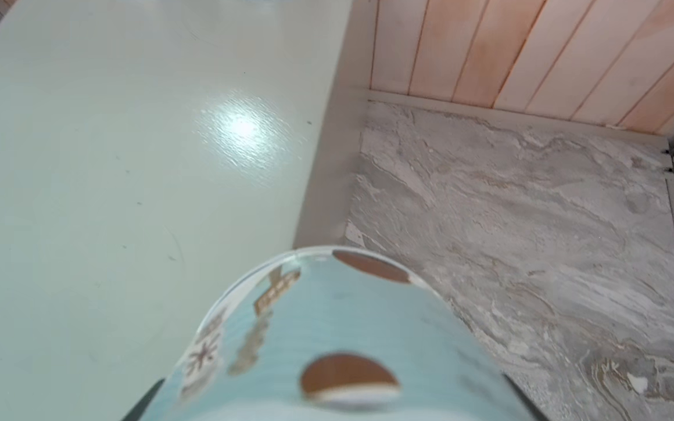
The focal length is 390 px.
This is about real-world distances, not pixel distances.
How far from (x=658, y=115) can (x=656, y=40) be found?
0.14 m

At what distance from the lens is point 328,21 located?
0.22 meters

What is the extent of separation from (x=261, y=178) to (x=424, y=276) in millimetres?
382

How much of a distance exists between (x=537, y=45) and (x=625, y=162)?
0.699 ft

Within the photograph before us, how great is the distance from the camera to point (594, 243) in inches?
21.10

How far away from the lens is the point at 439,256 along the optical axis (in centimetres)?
53.0

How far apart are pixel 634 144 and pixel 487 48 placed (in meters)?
0.27

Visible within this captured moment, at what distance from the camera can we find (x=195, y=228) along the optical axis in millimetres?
173

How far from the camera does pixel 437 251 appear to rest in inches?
20.95

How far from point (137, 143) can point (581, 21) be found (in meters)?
0.54

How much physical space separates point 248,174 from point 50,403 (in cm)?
11.2

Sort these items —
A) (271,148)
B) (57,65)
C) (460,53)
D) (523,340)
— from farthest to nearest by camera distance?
(460,53) → (523,340) → (57,65) → (271,148)

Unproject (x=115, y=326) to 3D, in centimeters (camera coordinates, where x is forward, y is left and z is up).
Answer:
(15.8, 9.0, -4.3)

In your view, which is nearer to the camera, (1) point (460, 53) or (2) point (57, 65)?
(2) point (57, 65)

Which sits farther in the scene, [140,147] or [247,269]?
[140,147]

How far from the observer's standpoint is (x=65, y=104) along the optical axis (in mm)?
199

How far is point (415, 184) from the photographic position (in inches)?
22.40

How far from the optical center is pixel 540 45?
0.53m

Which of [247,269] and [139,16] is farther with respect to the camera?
[139,16]

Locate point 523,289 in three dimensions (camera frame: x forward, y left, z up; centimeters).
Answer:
(51.4, -23.5, -9.2)

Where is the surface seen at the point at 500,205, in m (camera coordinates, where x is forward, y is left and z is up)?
(0.557, -0.227, 0.009)

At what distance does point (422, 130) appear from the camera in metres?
0.60

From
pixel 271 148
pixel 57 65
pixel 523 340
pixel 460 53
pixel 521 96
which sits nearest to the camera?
pixel 271 148
